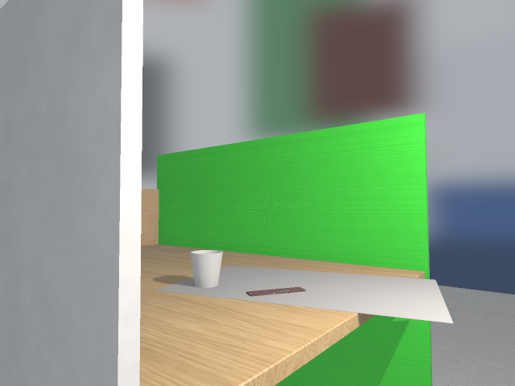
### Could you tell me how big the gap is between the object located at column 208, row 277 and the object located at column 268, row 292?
108 millimetres

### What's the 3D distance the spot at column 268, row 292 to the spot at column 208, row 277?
170 millimetres

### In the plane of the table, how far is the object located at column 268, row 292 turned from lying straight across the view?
19°

